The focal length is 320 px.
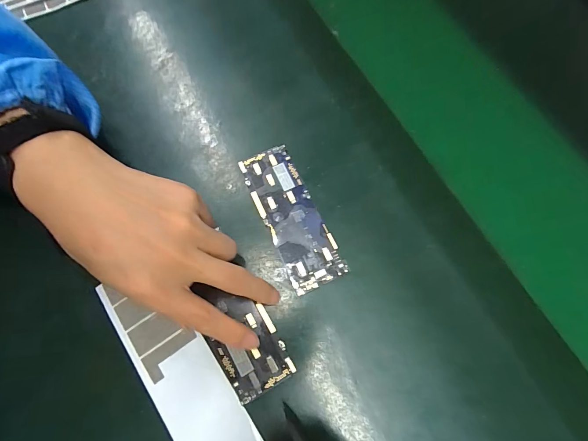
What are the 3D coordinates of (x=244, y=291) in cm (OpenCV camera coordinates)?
(-3.3, 4.8, 21.5)

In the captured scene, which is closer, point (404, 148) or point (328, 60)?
point (404, 148)

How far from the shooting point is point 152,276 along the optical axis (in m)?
0.17

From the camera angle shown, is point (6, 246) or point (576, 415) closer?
point (576, 415)

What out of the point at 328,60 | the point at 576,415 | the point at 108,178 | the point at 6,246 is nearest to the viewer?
the point at 108,178

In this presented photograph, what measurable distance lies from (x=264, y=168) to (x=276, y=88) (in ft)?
0.28

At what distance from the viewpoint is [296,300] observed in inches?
9.53

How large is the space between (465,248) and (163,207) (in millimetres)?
223

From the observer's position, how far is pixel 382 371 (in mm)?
229

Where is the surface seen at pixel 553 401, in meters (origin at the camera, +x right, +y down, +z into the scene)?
(0.180, 0.125, 0.220)

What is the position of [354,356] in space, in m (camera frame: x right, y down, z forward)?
(0.044, 0.099, 0.232)

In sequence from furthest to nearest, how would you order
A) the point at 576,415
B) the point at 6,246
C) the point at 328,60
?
the point at 328,60 → the point at 6,246 → the point at 576,415

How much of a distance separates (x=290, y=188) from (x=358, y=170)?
0.202ft

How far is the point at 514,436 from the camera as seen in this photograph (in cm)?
21.6

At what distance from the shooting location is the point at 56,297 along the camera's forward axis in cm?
25.4

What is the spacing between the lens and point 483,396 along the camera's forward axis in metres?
0.22

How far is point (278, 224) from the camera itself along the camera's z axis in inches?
10.29

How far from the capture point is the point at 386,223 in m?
0.26

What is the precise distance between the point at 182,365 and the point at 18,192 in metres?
0.15

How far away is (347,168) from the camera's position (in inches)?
10.90

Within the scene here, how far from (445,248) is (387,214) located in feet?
0.17

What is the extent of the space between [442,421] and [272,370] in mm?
121

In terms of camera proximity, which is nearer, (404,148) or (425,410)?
(425,410)
